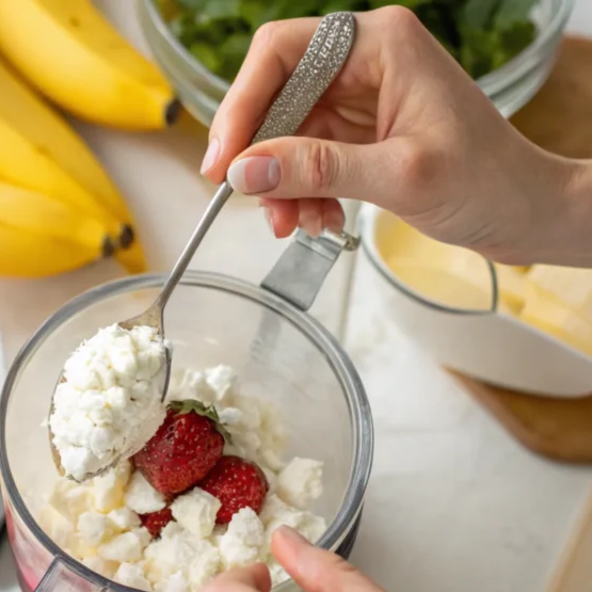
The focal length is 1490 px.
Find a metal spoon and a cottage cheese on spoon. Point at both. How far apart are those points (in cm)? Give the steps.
Metal spoon: at (269, 129), depth ~ 54.7 cm
Cottage cheese on spoon: at (109, 399), depth ~ 50.4 cm
Offset in the image plane ~ 11.6 cm
Depth offset = 54.7 - 50.4 = 4.3 cm
Distance = sqrt(offset in the image plane**2 + depth offset**2) = sqrt(11.6**2 + 4.3**2) = 12.4 cm
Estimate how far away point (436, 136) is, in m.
0.54
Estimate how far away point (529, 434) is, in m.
0.65
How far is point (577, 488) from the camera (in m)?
0.65
